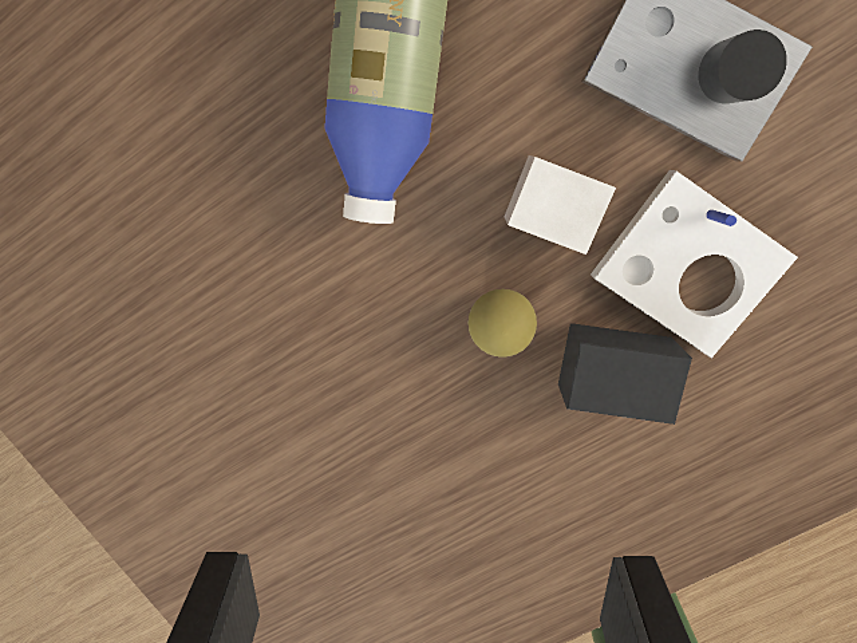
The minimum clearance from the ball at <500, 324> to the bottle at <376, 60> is 7.1 cm.
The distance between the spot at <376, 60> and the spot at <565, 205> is 12.8 cm.
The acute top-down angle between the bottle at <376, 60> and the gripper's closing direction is 83°.
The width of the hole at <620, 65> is 0.7 cm.
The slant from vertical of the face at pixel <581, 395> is 90°.
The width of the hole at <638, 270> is 1.9 cm.
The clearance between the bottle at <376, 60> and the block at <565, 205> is 5.9 cm.
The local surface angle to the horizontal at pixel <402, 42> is 23°.
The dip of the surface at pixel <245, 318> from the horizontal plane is 0°.
